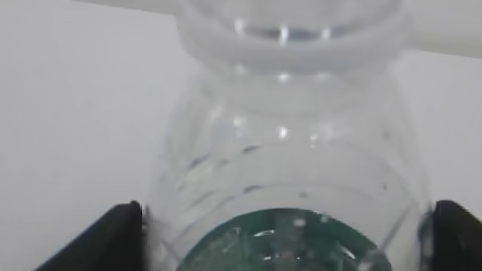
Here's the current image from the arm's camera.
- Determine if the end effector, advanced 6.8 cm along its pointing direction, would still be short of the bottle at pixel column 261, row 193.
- Yes
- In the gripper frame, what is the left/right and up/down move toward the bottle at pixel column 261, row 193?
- Left by 0.7 cm, down by 8.4 cm
